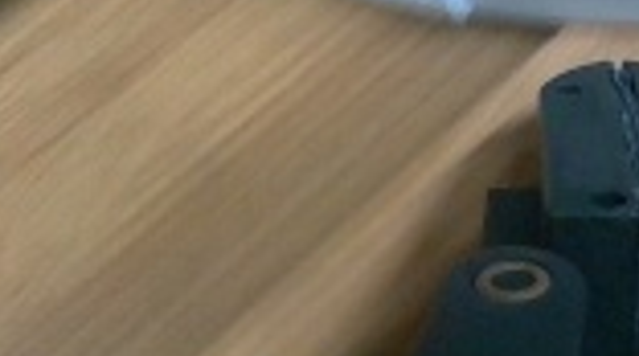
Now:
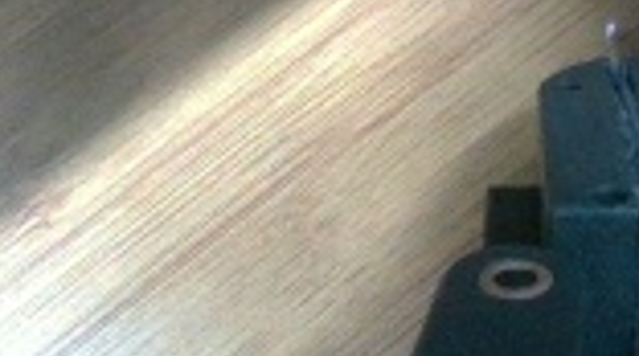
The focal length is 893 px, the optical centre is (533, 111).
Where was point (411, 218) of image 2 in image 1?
[69, 234]
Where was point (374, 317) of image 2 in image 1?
[29, 328]
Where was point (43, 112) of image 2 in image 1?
out of view
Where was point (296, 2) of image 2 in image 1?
out of view
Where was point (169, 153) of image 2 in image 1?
out of view
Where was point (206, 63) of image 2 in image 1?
out of view
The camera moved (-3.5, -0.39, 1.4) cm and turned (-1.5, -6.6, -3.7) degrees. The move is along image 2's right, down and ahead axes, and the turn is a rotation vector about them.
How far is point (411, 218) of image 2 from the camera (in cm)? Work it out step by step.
Match in image 1: (69, 234)
Lens distortion: small
Corrected for the turn = (69, 234) rotated by (1.5, 6.6, 3.7) degrees = (188, 179)
Shift in x = 188 − 411 = -223 px
Pixels from centre = 188 − 533 = -345 px
Depth = (focal length × move right − pixels from centre × move ahead) ÷ shift = (893 × (-3.5) − (-345) × 1.4) ÷ (-223) = (-3125.5 − (-483)) ÷ (-223) = -2642.5 ÷ (-223) = 11.8 cm
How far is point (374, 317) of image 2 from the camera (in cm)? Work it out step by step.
Match in image 1: (29, 328)
Lens distortion: small
Corrected for the turn = (29, 328) rotated by (1.5, 6.6, 3.7) degrees = (148, 264)
Shift in x = 148 − 374 = -226 px
Pixels from centre = 148 − 533 = -385 px
Depth = (focal length × move right − pixels from centre × move ahead) ÷ shift = (893 × (-3.5) − (-385) × 1.4) ÷ (-226) = (-3125.5 − (-539)) ÷ (-226) = -2586.5 ÷ (-226) = 11.4 cm
